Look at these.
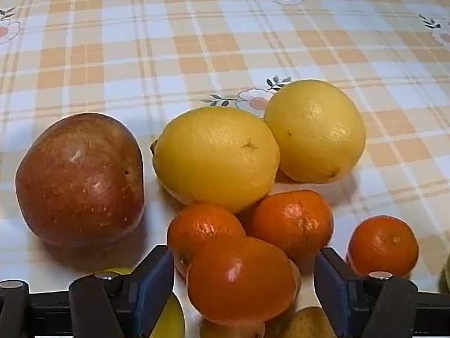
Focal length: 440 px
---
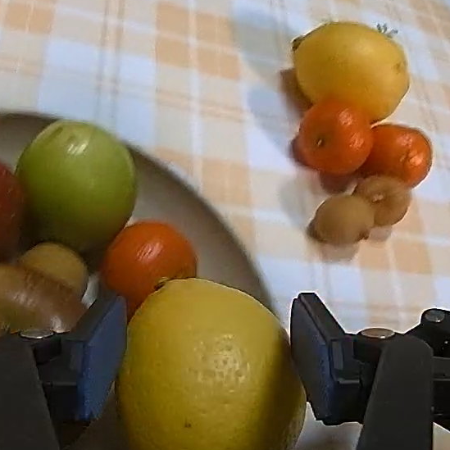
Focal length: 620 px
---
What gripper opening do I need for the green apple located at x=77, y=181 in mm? The green apple located at x=77, y=181: about 45 mm.
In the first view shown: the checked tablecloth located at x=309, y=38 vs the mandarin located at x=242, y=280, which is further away The checked tablecloth is the more distant one.
